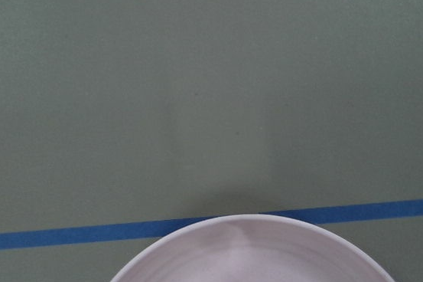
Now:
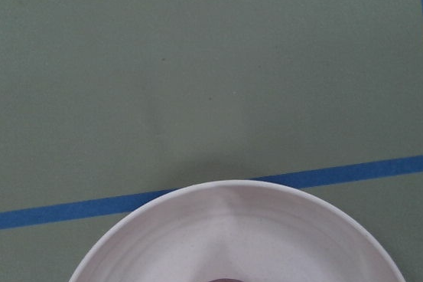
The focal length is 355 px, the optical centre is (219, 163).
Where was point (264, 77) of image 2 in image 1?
[289, 115]
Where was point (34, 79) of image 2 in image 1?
[73, 107]
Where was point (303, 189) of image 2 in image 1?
[322, 225]
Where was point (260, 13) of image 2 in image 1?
[289, 54]
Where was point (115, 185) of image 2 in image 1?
[142, 210]
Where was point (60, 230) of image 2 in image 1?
[87, 251]
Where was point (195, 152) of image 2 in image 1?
[220, 183]
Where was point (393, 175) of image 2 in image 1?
[412, 216]
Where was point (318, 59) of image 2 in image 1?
[343, 100]
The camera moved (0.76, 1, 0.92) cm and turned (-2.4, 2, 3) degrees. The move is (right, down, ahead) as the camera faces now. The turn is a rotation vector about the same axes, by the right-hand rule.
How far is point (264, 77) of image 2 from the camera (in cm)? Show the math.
Same point in image 1: (289, 115)
Lens distortion: small
Without the rotation = (289, 115) rotated by (2.4, -2, -3) degrees = (274, 97)
Disparity in y = 97 - 77 = 20 px
Pixels from centre = 97 - 163 = -66 px
Depth = (focal length · move down - pixels from centre · move ahead) / disparity = (355 · 1 - (-66) · 0.92) / 20 = (355 - (-60.72)) / 20 = 415.72 / 20 = 20.8 cm
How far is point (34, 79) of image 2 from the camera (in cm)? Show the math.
Same point in image 1: (73, 107)
Lens distortion: small
Without the rotation = (73, 107) rotated by (2.4, -2, -3) degrees = (54, 99)
Disparity in x = 54 - 34 = 20 px
Pixels from centre = 54 - 219 = -165 px
Depth = (focal length · move right - pixels from centre · move ahead) / disparity = (355 · 0.76 - (-165) · 0.92) / 20 = (269.8 - (-151.8)) / 20 = 421.6 / 20 = 21.1 cm
